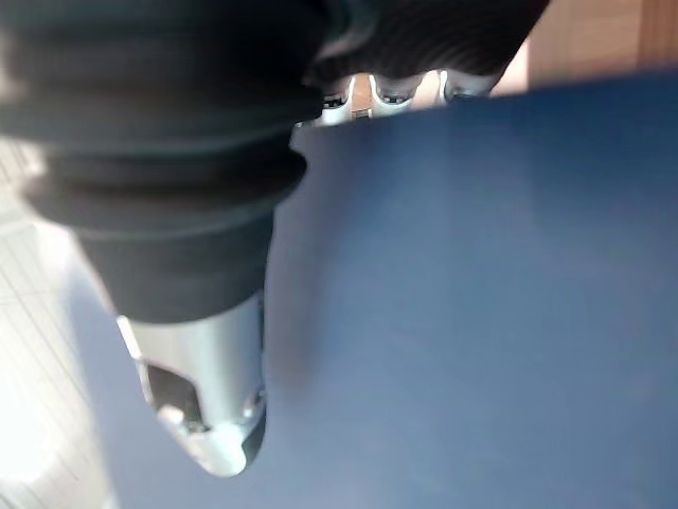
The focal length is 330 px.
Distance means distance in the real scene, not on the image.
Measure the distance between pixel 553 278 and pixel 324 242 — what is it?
5.6cm

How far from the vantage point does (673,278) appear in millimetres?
72

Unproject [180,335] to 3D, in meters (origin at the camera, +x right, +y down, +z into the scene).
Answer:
(-0.029, 0.013, 0.067)

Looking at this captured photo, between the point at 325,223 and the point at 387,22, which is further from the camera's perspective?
the point at 325,223

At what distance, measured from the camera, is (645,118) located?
2.74 inches

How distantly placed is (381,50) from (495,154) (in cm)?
3.5

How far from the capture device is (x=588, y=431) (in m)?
0.08

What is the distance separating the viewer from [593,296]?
0.252 ft

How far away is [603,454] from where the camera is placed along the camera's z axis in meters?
0.08

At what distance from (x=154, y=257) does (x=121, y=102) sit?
0.94 inches

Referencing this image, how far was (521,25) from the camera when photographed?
0.07 metres

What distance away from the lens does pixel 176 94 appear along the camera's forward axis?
4.4 cm

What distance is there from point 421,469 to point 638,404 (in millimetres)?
54

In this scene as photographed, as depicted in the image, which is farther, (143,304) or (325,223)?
(325,223)

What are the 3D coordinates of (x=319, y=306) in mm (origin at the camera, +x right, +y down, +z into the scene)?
(-1, 10, 95)

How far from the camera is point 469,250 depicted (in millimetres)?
83

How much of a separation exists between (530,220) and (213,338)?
0.248 ft

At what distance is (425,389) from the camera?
0.09 metres

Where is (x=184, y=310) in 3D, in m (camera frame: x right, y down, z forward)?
(-0.026, 0.008, 0.064)
